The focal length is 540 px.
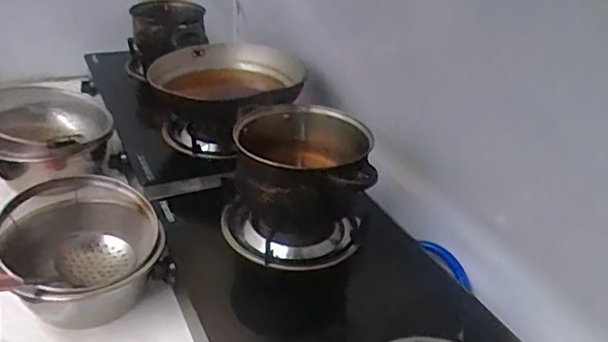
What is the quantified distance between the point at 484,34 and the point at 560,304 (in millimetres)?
667

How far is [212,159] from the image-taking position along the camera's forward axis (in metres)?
1.07

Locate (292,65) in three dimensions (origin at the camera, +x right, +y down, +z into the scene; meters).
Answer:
(-0.028, -0.256, 1.308)

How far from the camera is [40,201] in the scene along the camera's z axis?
86.1 centimetres

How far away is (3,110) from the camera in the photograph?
1.15 meters

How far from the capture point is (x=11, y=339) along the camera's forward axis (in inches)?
30.08

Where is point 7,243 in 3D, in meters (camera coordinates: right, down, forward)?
(-0.466, 0.114, 0.847)

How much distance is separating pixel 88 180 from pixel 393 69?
732 millimetres

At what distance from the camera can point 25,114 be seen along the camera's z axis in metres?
1.13

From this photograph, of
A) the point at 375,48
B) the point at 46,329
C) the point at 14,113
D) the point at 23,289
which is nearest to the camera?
the point at 23,289

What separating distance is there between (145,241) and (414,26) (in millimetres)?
748

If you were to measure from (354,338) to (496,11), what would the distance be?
741 millimetres

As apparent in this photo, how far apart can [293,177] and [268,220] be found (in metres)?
0.12

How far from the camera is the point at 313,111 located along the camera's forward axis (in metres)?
0.89

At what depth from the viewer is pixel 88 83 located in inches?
57.60

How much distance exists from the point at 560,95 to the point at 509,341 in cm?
58.6

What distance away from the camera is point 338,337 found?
37.94 inches

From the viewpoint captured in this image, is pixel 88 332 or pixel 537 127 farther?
pixel 537 127

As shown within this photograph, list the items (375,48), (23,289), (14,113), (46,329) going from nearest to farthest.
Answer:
(23,289) < (46,329) < (14,113) < (375,48)

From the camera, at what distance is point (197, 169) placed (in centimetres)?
106.4

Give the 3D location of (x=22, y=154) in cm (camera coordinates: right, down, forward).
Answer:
(-50.0, -2.9, 95.8)

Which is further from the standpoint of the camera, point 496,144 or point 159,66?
point 496,144

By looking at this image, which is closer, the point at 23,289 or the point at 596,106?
the point at 23,289
